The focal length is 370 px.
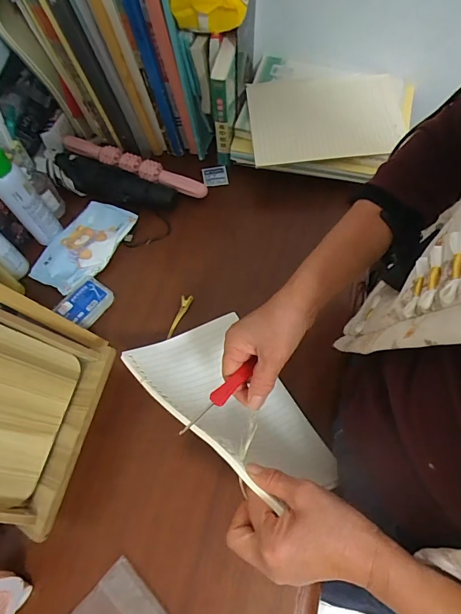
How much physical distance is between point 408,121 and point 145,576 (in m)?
0.812

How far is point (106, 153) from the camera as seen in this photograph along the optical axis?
0.651 metres

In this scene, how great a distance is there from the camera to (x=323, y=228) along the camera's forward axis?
65.5 centimetres

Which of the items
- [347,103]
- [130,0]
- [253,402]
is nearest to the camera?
[253,402]

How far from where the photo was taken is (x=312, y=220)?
658 mm

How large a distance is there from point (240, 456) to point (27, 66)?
0.691m

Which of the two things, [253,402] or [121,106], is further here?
[121,106]

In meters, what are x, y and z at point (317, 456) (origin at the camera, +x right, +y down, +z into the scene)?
(0.104, 0.178, 0.443)

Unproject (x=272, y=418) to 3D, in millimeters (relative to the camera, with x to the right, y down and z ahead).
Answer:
(53, 140, 467)

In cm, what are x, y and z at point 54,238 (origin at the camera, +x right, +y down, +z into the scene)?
(-28.1, -11.0, 59.5)

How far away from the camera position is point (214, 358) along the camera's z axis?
1.656 ft

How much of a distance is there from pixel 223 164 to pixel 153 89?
16.8cm

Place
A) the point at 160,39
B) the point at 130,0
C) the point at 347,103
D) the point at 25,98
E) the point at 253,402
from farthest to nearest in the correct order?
the point at 347,103
the point at 25,98
the point at 160,39
the point at 130,0
the point at 253,402

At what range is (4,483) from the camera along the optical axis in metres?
0.388

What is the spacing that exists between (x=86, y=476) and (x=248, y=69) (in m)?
0.749

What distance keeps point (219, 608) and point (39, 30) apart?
781mm

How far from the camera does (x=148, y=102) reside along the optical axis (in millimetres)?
607

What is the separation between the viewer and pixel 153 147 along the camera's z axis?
27.18 inches

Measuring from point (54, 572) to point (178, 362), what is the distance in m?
0.278

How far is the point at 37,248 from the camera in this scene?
0.617m

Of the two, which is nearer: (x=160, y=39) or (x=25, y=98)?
(x=160, y=39)

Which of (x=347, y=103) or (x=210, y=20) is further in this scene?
(x=347, y=103)

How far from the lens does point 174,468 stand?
482mm
